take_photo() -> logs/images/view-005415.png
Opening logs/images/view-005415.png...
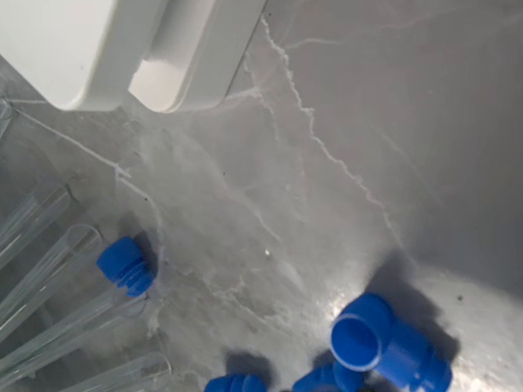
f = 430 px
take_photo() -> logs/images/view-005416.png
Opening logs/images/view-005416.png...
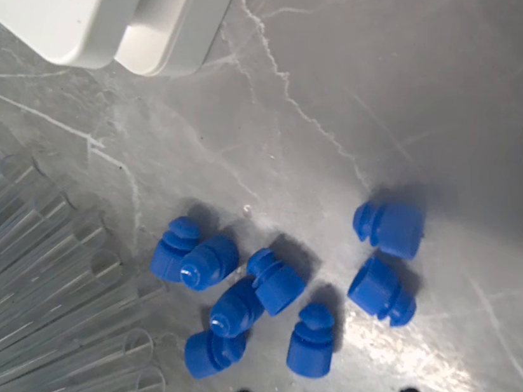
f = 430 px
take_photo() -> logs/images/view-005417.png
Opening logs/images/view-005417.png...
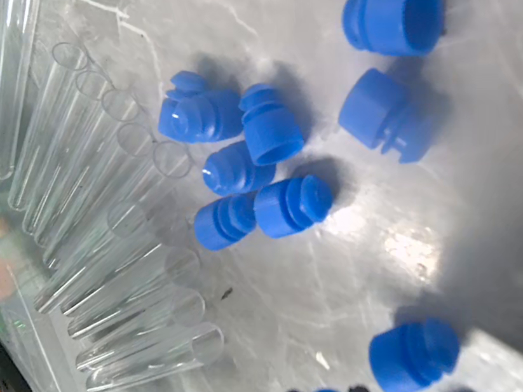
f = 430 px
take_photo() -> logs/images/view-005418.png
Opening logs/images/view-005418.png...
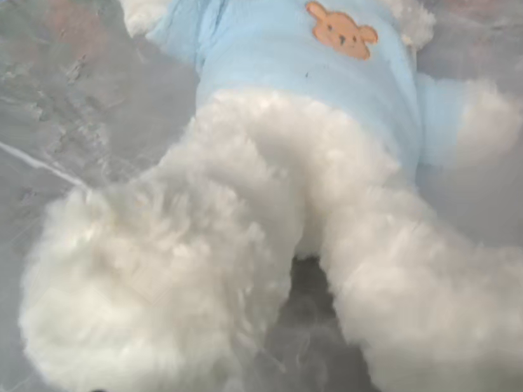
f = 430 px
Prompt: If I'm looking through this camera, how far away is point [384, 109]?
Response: 0.184 meters

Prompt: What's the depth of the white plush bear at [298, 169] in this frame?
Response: 0.169 meters

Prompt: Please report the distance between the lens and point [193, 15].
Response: 0.213 meters

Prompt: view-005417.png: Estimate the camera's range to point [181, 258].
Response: 0.192 meters

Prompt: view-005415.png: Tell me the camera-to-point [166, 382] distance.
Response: 0.194 meters

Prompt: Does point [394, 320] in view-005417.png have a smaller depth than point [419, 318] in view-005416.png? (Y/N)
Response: Y

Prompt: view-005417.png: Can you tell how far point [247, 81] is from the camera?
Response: 0.137 meters

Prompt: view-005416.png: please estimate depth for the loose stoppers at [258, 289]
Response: 0.151 meters

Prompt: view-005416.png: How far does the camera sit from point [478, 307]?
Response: 0.131 meters

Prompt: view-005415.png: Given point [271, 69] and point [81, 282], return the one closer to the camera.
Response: Point [271, 69]

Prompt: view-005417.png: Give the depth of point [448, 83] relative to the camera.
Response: 0.092 meters

